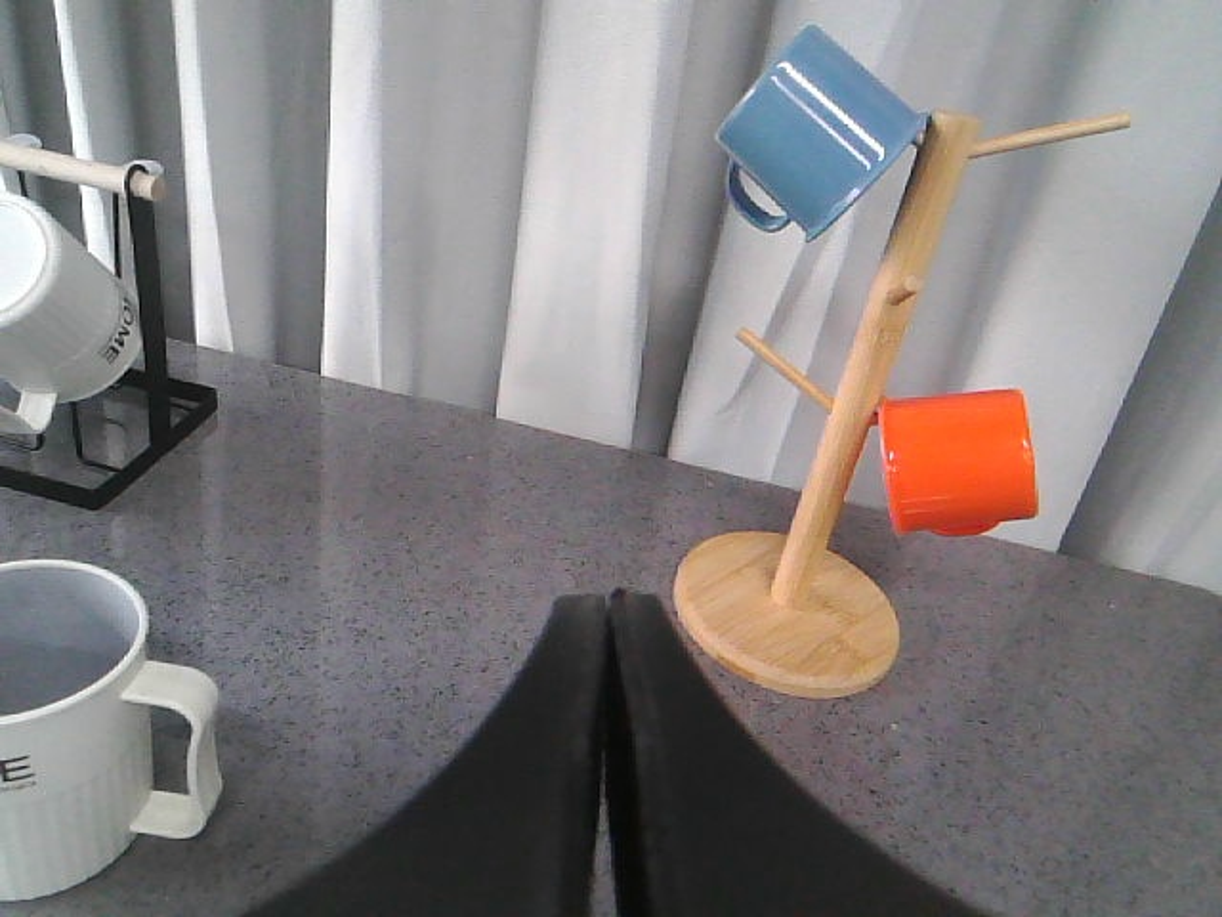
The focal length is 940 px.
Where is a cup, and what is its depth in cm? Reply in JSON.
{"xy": [816, 132], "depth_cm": 40.2}
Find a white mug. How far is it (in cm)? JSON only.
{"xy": [65, 625], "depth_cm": 37.1}
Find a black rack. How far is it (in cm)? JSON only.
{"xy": [176, 405], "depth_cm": 62.6}
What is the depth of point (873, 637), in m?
0.536
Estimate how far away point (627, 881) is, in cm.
8.5
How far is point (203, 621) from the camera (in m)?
0.478
